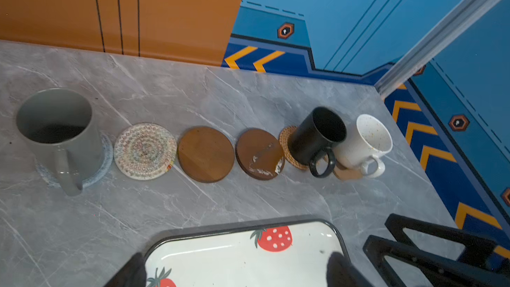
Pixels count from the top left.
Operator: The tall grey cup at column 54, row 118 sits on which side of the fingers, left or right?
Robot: left
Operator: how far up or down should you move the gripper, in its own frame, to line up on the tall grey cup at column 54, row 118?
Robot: 1.6 in down
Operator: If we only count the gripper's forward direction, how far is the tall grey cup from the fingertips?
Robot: approximately 9.3 in
